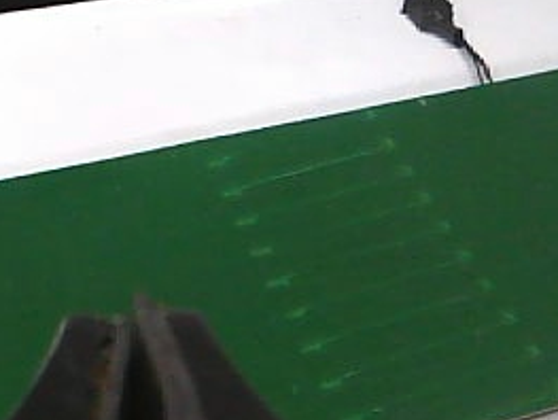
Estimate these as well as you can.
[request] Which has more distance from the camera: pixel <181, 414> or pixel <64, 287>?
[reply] Pixel <64, 287> is deeper.
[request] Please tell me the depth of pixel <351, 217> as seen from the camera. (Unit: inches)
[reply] Pixel <351, 217> sits about 16.1 inches away.
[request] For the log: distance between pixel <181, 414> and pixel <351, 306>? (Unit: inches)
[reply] ~11.5 inches
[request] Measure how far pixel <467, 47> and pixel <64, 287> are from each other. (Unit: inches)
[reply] Around 12.3 inches.
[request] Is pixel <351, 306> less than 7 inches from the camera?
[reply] no
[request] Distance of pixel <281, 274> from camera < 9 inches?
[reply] no
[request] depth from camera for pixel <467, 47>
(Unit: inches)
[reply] 23.4 inches from the camera.
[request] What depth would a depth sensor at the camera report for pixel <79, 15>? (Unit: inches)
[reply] 22.4 inches.
